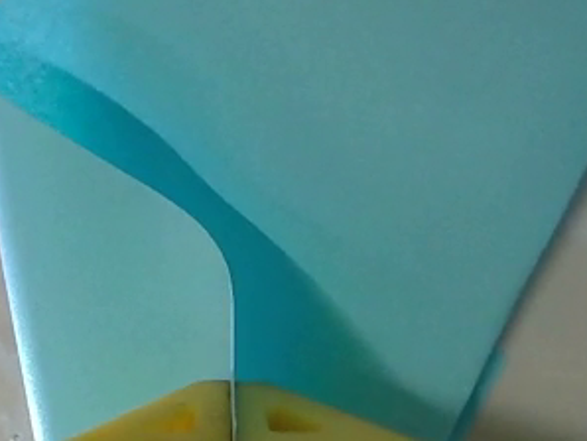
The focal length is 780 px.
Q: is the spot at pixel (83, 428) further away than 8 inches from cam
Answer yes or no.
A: no
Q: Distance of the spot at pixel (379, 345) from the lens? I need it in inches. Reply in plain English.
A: Measured from the camera, the spot at pixel (379, 345) is 3.9 inches away.
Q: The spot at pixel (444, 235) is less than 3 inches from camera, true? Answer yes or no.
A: no
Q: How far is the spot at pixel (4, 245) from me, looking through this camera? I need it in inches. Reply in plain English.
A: Measured from the camera, the spot at pixel (4, 245) is 5.7 inches away.
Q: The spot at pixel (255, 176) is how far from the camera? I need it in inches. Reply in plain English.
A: The depth at the spot at pixel (255, 176) is 4.3 inches.
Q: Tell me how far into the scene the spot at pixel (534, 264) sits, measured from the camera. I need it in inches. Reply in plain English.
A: The camera sees the spot at pixel (534, 264) at a depth of 3.4 inches.
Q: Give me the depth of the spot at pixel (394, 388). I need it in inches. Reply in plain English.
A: The camera's distance to the spot at pixel (394, 388) comes out to 3.8 inches.
